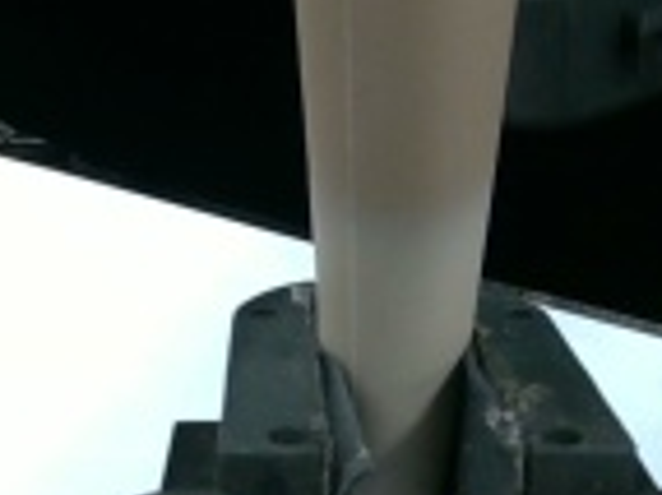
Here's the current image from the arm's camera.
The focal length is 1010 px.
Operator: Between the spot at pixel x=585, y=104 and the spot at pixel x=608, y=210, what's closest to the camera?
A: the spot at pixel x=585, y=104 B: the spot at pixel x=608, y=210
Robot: A
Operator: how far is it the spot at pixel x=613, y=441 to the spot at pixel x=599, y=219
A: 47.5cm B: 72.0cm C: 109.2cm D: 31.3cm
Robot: C
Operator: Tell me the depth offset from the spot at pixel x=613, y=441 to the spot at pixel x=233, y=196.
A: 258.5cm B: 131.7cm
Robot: B
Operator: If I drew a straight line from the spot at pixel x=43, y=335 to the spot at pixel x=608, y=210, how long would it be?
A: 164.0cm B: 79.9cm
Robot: B
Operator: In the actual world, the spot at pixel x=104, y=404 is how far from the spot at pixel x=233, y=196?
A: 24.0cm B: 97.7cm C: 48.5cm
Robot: B
